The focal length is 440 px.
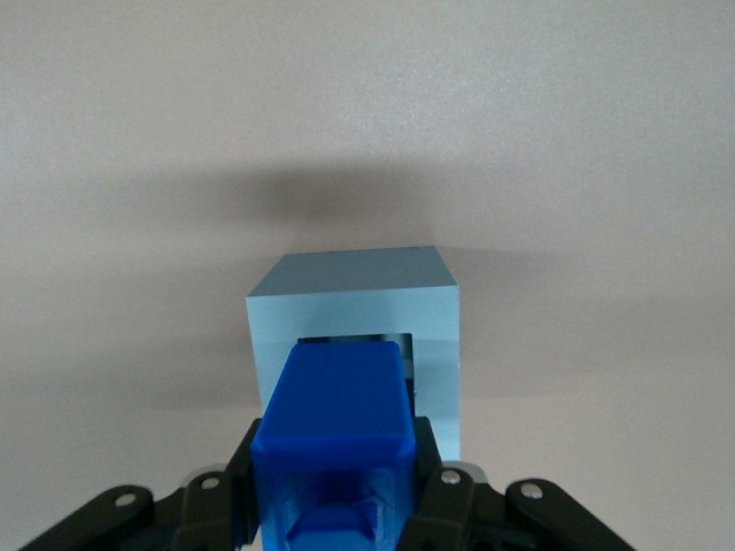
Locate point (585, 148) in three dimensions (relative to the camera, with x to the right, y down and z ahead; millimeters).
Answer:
(119, -72, 246)

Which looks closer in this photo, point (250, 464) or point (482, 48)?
point (250, 464)

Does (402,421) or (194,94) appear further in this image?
(194,94)

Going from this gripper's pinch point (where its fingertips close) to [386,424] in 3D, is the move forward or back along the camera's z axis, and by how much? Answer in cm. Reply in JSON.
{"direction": "back", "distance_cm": 2.9}

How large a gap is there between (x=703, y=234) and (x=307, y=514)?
271 mm

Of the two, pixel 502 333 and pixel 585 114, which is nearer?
pixel 585 114

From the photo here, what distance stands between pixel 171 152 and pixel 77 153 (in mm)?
54

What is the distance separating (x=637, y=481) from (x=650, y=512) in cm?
2.9

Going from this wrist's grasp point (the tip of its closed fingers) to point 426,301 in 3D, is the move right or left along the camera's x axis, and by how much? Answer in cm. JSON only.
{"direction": "right", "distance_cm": 3.2}

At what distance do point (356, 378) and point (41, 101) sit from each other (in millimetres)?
237

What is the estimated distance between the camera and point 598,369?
0.921ft

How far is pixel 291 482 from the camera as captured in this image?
118 mm

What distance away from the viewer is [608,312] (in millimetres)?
271

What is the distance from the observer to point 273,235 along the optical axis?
0.26 m

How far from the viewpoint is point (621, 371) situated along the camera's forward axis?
0.922 ft

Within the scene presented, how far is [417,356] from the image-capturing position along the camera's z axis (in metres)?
0.19

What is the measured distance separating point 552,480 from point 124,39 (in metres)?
0.38

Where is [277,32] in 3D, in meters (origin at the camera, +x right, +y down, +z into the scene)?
(-0.050, -0.128, 0.231)

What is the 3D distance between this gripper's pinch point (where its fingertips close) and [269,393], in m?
0.06

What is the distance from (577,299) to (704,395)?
0.11 meters

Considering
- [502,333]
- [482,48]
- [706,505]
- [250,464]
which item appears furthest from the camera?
[706,505]

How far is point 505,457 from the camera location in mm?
298

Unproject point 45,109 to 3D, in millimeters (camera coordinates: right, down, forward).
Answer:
(-181, -92, 242)

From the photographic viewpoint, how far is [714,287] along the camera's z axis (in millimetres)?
267

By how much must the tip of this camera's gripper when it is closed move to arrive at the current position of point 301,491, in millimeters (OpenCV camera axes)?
(-9, 5, -36)

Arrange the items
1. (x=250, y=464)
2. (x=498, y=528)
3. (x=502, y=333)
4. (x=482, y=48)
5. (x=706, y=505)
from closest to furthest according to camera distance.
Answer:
1. (x=498, y=528)
2. (x=250, y=464)
3. (x=482, y=48)
4. (x=502, y=333)
5. (x=706, y=505)

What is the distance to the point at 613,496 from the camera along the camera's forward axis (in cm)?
30.6
